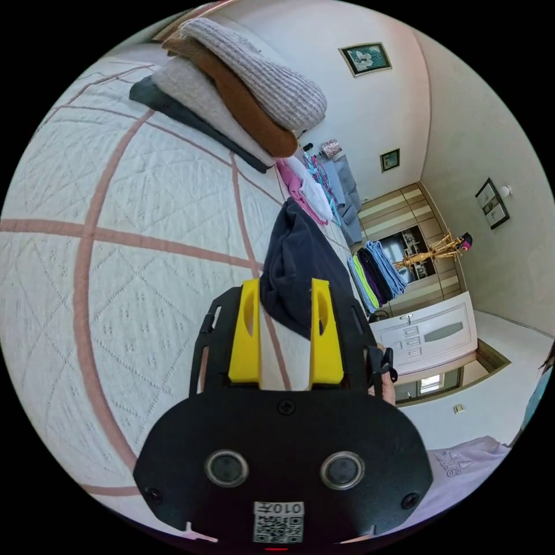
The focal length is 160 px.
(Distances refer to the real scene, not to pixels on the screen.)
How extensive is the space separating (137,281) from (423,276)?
568.3cm

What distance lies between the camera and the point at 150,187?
0.491 ft

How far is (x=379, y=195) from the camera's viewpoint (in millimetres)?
4185

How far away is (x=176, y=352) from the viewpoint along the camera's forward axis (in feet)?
0.433

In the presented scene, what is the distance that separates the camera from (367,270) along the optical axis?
112.2 cm

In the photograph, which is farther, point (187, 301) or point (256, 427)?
point (187, 301)

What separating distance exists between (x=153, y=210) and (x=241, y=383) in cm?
21.1

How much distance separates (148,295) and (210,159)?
0.963 ft

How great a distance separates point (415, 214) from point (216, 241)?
5841mm

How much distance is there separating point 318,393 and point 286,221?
1.378 feet

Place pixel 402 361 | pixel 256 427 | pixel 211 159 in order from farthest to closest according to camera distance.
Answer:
pixel 402 361
pixel 211 159
pixel 256 427

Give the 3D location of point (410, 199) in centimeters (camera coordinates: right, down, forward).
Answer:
(410.9, -262.7, 366.4)

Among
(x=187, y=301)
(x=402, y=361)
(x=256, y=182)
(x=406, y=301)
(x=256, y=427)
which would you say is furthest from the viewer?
(x=406, y=301)

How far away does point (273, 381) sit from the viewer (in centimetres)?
21.8

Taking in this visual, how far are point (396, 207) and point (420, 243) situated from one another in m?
1.339

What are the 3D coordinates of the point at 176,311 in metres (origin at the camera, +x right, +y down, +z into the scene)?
(-0.107, 0.029, 0.149)

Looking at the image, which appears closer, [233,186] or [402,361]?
[233,186]

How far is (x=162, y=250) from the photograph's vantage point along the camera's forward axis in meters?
0.154

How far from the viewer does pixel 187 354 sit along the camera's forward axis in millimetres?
140

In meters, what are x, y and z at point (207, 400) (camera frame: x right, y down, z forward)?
(-0.027, 0.043, 0.047)

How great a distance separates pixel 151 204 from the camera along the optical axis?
150 mm

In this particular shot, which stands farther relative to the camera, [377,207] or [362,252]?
[377,207]

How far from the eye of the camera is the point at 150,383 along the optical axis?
0.100 m
